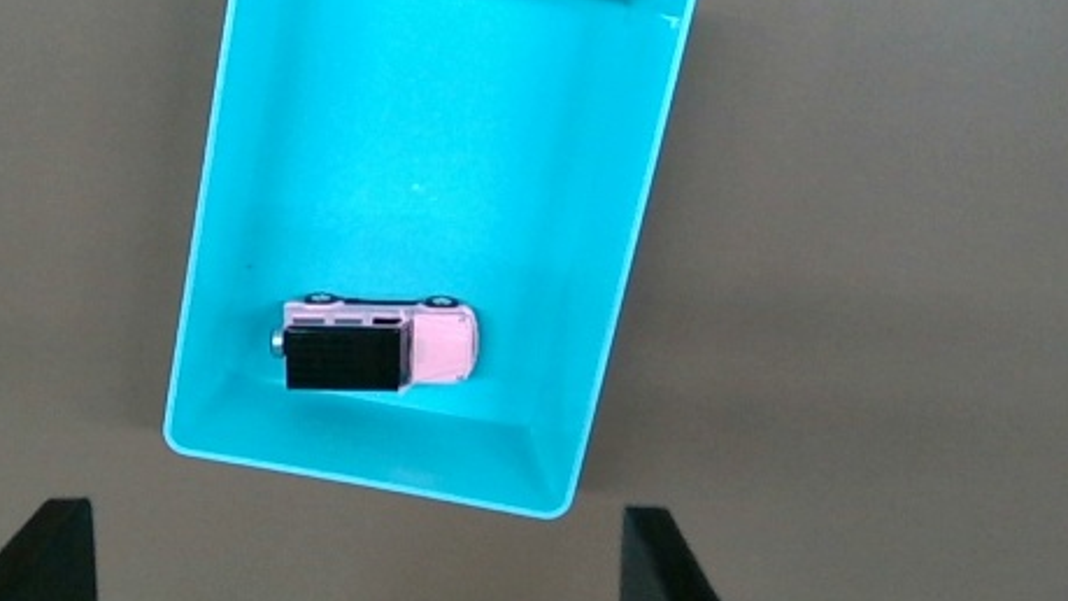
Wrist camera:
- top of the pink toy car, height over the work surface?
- ~55 mm.
